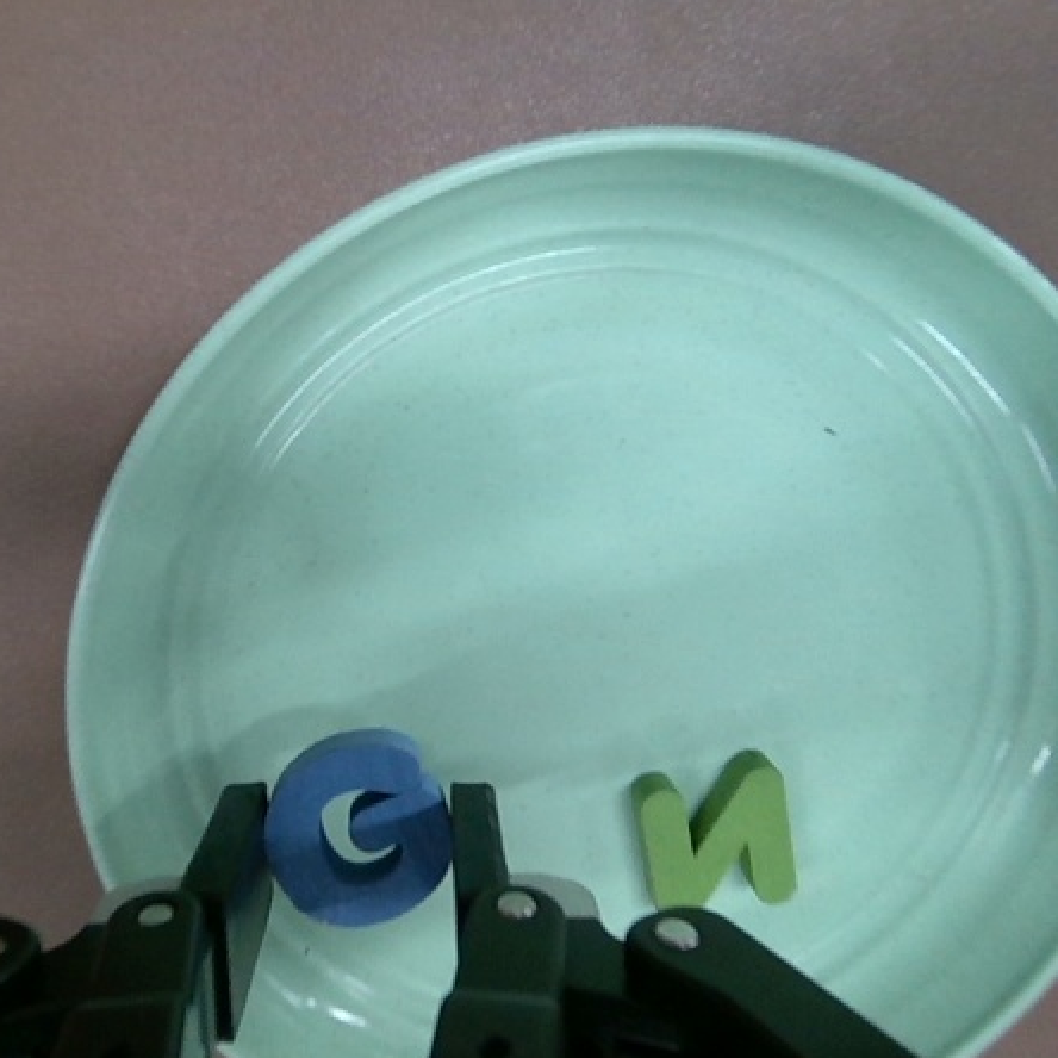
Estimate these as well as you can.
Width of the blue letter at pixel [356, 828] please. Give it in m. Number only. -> 0.030
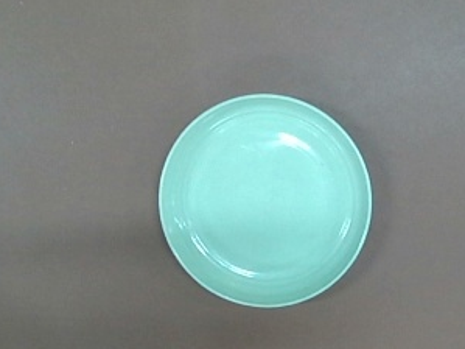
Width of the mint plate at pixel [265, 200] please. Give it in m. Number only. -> 0.198
